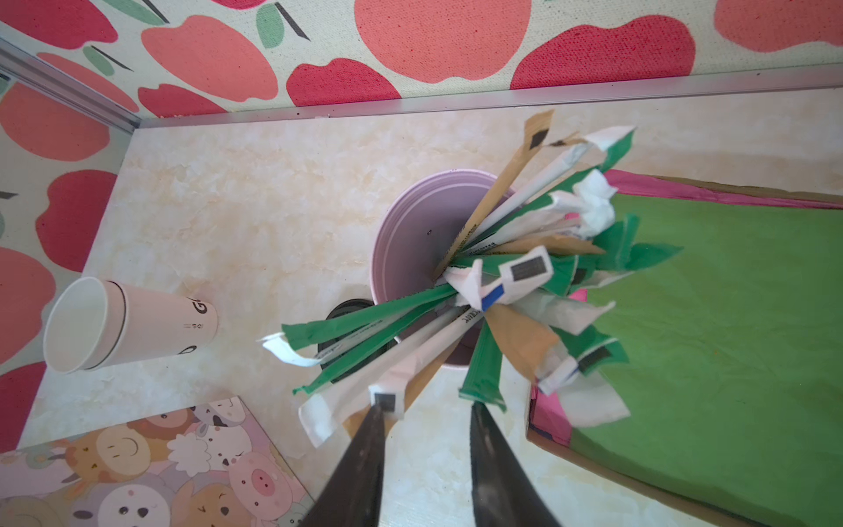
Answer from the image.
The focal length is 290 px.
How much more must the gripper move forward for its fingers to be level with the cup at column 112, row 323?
16.4 cm.
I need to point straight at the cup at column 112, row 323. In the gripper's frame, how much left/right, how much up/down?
30.5 cm to the left and 9.7 cm down.
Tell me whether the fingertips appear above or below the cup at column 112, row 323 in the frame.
Below.
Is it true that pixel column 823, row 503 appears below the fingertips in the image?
Yes.
